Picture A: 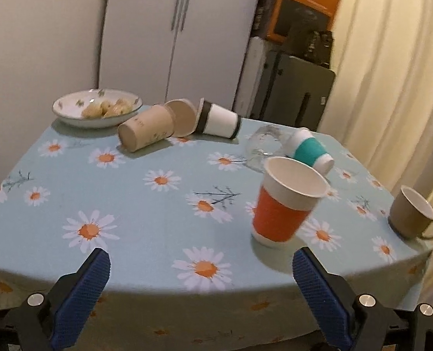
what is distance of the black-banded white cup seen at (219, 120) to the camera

Its depth is about 474 mm.

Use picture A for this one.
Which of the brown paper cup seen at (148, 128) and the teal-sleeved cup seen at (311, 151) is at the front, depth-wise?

The brown paper cup is closest.

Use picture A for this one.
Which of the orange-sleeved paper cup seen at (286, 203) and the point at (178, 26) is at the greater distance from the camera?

I'd go with the point at (178, 26).

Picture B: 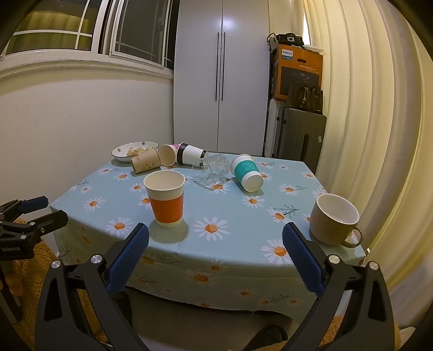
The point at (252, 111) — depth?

The point at (252, 111) sits about 1584 mm away.

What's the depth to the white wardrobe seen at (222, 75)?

Roughly 1458 mm.

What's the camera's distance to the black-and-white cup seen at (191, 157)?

I'd say 530 mm.

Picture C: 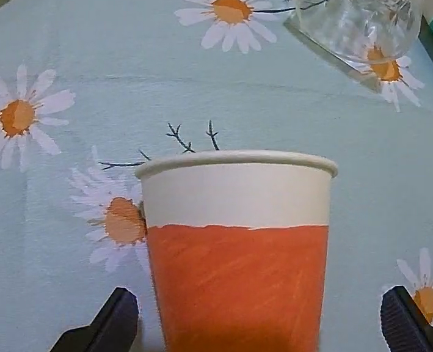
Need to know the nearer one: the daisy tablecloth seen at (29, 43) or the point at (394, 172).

Should be the daisy tablecloth seen at (29, 43).

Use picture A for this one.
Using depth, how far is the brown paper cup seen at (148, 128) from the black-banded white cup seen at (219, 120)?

Somewhere around 157 mm.

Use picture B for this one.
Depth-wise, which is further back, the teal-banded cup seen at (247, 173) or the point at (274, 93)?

That's the point at (274, 93).

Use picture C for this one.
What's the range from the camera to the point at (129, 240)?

166 mm, roughly.

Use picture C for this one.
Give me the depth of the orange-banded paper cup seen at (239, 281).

111 mm, roughly.

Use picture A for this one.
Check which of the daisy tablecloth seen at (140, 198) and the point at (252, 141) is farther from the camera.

Looks like the point at (252, 141).

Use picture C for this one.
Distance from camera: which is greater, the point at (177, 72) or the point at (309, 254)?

That would be the point at (177, 72).

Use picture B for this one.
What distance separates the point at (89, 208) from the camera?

Its depth is about 319 mm.

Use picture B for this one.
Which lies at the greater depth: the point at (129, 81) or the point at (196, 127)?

That would be the point at (196, 127).

